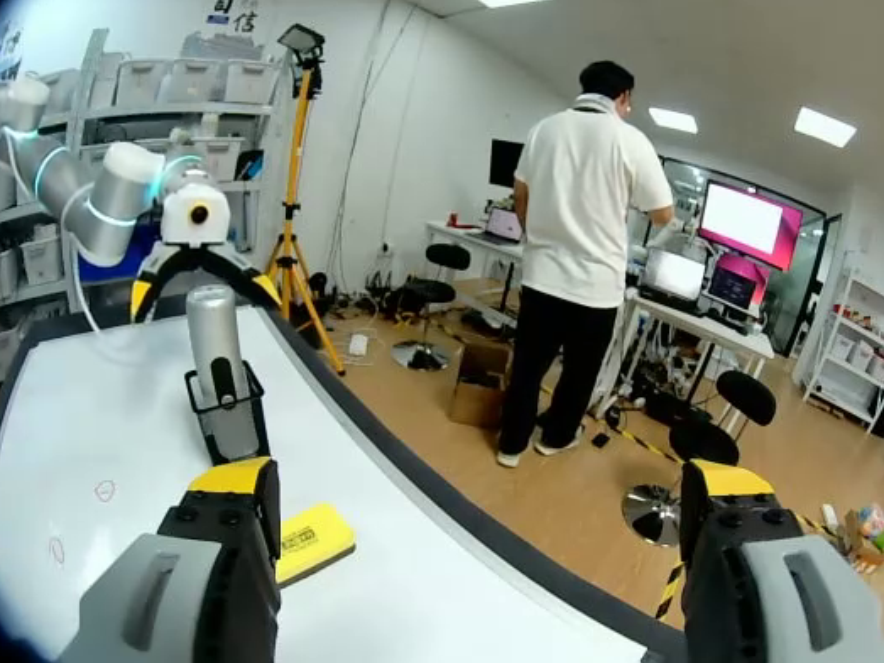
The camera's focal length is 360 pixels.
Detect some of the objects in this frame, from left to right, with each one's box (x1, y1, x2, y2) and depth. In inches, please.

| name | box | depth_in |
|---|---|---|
| black bottle holder | [184, 360, 270, 465] | 11.0 |
| white storage bin | [194, 139, 243, 181] | 51.9 |
| white storage bin | [225, 59, 277, 105] | 50.7 |
| yellow whiteboard eraser | [276, 502, 355, 587] | 9.2 |
| black stool | [392, 244, 470, 370] | 85.6 |
| cardboard box | [448, 343, 510, 428] | 64.4 |
| laptop | [482, 208, 522, 244] | 93.7 |
| black computer monitor | [490, 139, 524, 188] | 96.3 |
| large display screen | [698, 181, 803, 271] | 57.6 |

